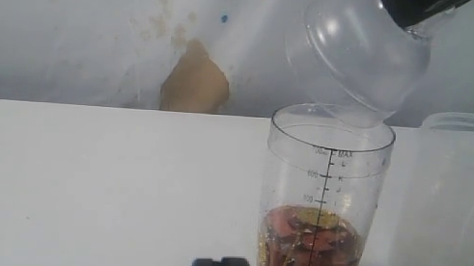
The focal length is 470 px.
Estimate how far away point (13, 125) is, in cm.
64.9
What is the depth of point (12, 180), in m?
0.521
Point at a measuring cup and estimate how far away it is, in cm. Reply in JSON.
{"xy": [325, 165], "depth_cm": 30.1}
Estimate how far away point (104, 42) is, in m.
0.737
